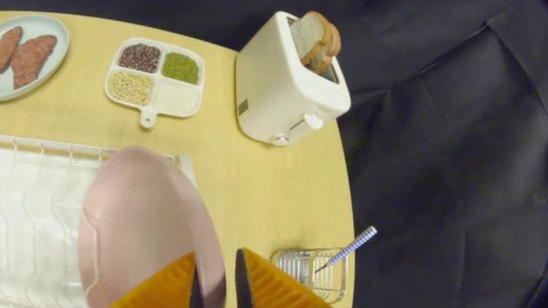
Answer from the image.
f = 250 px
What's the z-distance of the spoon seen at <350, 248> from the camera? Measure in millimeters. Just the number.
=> 319
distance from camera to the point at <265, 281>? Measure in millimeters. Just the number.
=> 108
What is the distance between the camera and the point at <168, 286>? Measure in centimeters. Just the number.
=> 9.6
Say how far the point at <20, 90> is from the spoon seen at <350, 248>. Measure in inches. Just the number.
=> 21.5
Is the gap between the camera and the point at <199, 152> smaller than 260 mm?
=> no
